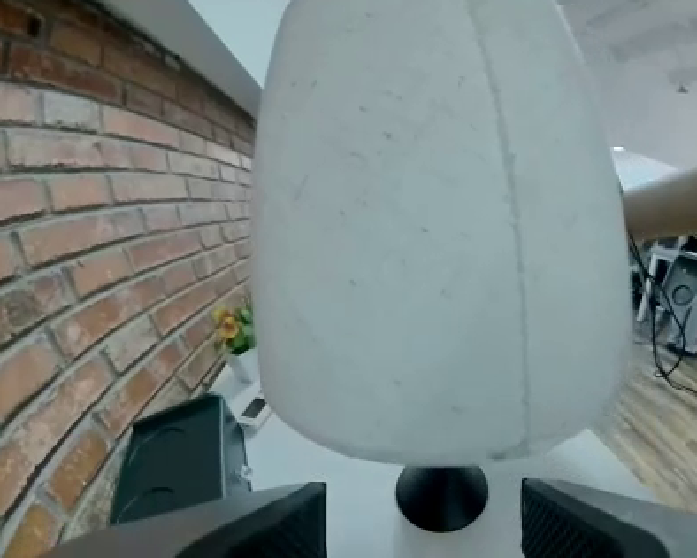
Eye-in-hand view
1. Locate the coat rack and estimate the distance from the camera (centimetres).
Can't see any coat rack.
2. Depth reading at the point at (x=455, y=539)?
About 15.7 centimeters.
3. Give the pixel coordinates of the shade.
(x=441, y=211)
